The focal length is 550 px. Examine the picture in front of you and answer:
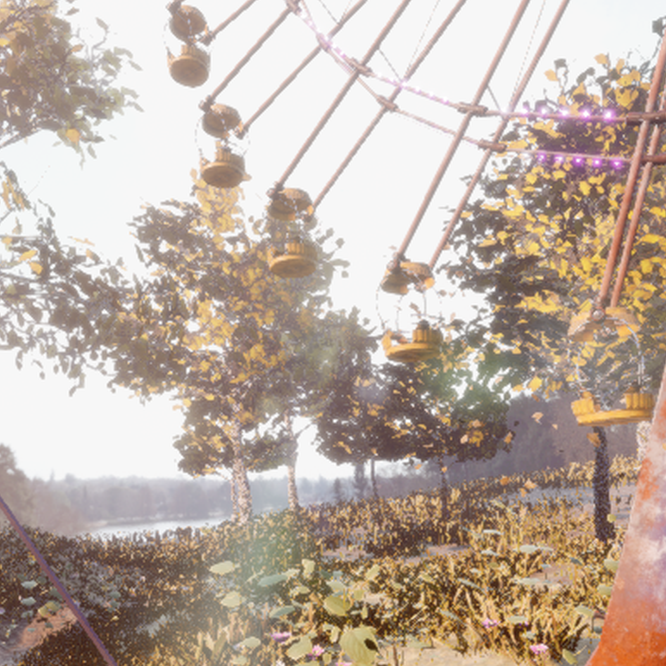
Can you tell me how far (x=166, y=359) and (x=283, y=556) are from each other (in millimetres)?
19416

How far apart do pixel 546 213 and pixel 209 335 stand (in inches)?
1142

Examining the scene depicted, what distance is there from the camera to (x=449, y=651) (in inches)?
487

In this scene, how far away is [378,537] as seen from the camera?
109ft

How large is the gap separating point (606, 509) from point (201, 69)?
2546 centimetres

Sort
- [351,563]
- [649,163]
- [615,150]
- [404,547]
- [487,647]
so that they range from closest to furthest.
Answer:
[487,647], [649,163], [615,150], [351,563], [404,547]

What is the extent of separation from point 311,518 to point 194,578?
21.6 m

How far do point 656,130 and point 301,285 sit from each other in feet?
126

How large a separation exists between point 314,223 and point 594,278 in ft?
112

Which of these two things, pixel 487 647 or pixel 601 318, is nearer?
pixel 487 647

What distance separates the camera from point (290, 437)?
181 ft

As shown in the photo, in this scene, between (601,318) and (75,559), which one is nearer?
(601,318)

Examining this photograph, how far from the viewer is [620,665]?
8024 millimetres

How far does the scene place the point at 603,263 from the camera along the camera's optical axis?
2028 cm

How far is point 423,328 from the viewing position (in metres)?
15.8

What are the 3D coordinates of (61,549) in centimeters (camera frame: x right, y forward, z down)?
(-1247, 2378, 998)

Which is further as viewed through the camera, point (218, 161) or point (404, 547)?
point (404, 547)

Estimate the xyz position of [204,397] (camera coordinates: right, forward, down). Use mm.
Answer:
(-11541, 48461, 6018)

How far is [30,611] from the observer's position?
17.3m

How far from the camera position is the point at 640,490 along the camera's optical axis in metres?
8.79

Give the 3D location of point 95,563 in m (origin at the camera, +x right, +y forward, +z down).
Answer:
(-10.74, 23.44, 10.46)

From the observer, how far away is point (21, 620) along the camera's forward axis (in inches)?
719

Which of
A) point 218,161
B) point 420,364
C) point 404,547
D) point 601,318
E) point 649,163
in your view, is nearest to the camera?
point 601,318
